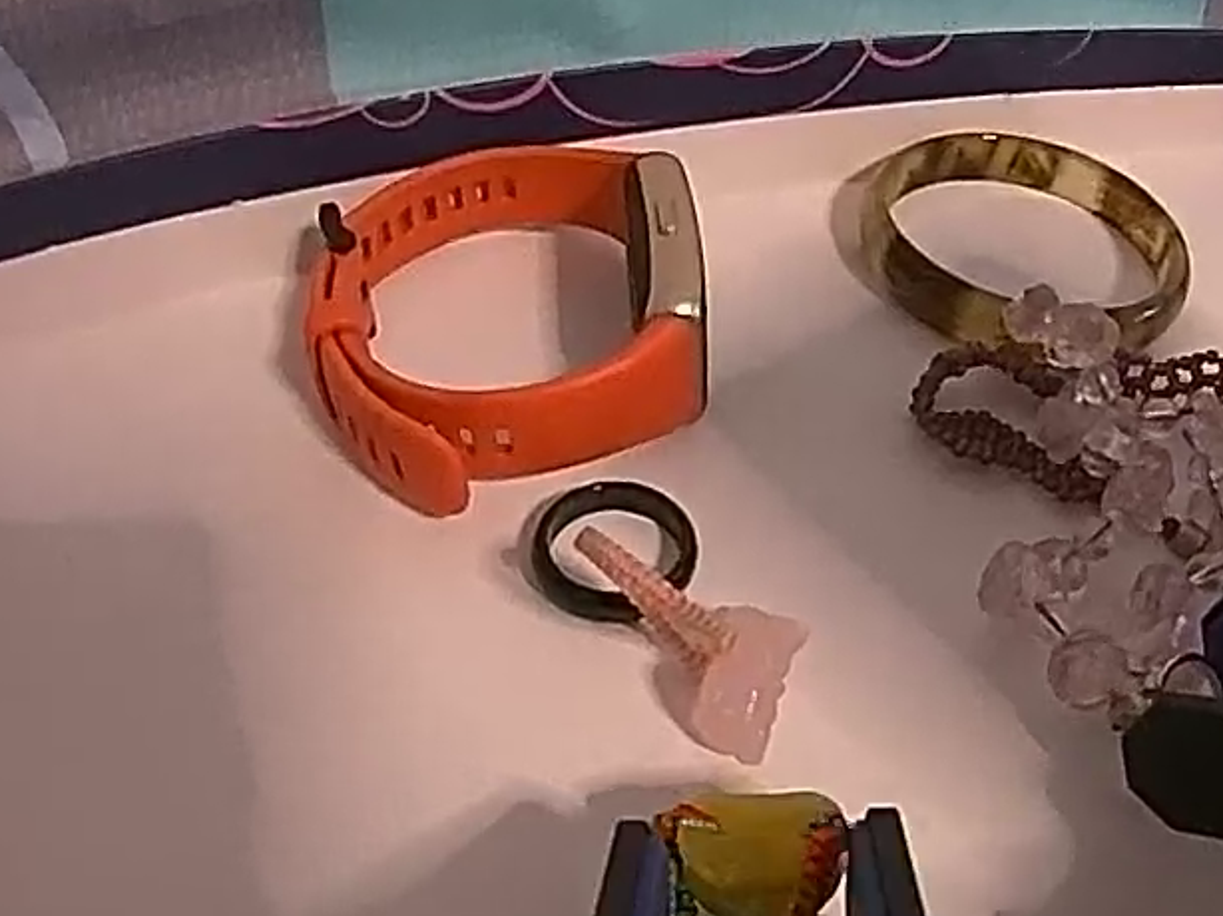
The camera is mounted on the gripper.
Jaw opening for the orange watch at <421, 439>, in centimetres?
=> 5.8 centimetres.
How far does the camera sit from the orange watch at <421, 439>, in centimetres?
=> 15.8 centimetres.
